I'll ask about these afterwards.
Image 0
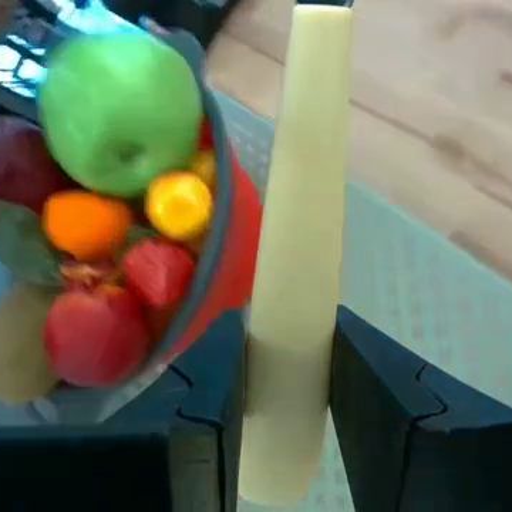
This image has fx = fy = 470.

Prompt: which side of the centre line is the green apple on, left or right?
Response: Left.

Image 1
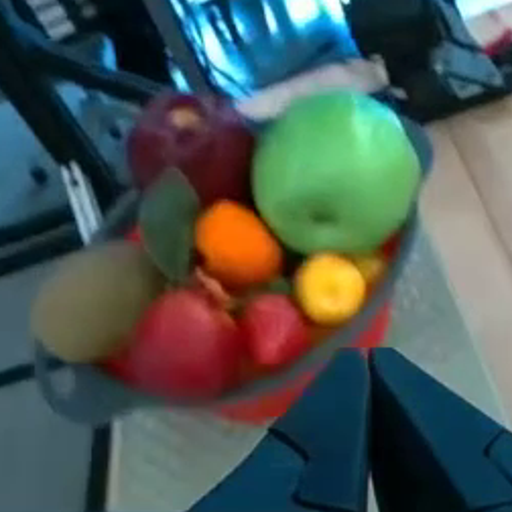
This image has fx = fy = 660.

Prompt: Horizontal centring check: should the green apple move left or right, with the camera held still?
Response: Left.

